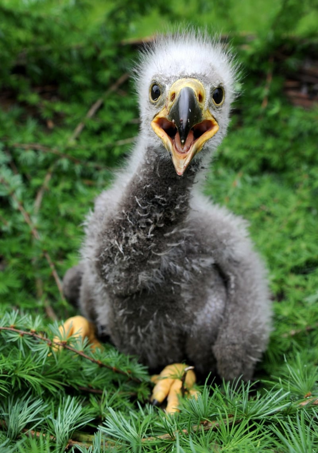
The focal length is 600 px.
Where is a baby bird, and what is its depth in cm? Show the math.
Pixel: (175, 229)
Edge pixels: (172, 36), (177, 360)
Apparent size = √((177 - 172)² + (360 - 36)²) = 324 px
True size ≈ 26.0 cm
Depth = focal length × true size / apparent size = 600 × 26.0 / 324 = 48.1 cm
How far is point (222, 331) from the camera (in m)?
0.490
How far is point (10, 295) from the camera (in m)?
0.571
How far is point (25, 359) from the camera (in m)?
0.439
